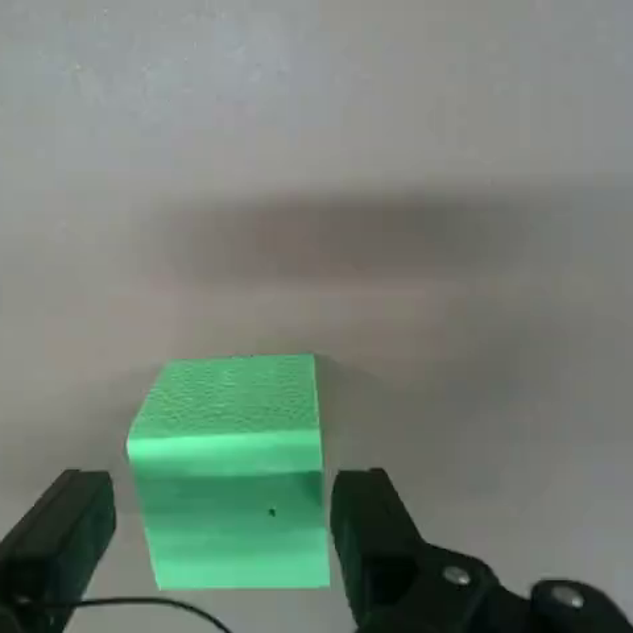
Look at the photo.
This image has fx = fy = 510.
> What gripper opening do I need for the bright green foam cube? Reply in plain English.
Width-wise, the bright green foam cube comes in at 0.060 m.
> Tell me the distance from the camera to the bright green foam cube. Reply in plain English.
In this image, the depth of the bright green foam cube is roughly 0.157 m.
